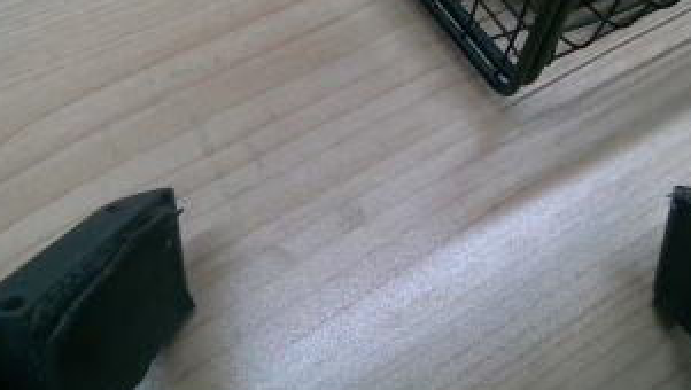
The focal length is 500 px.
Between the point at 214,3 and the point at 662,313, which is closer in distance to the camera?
the point at 662,313

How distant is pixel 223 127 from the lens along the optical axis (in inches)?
4.68

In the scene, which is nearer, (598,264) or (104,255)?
(104,255)

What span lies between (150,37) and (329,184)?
0.07 meters

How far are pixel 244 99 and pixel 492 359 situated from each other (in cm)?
8.0

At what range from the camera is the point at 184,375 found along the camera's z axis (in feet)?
0.32

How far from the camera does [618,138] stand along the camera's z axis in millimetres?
112

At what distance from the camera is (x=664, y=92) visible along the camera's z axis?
0.382 feet

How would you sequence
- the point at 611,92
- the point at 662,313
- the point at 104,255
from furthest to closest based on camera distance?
the point at 611,92 → the point at 662,313 → the point at 104,255

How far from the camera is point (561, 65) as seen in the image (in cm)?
12.2

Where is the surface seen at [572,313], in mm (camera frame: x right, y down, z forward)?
(45, 23, 96)

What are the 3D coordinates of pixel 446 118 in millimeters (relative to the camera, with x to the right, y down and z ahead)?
(24, -18, 117)

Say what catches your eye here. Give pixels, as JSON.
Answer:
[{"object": "basket", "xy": [522, 30]}]

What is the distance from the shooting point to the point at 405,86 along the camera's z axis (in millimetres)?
122

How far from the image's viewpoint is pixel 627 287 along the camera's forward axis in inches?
3.85

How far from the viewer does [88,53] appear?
13.0 cm

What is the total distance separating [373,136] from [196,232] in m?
0.04

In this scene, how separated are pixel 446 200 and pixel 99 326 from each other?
7.0 centimetres
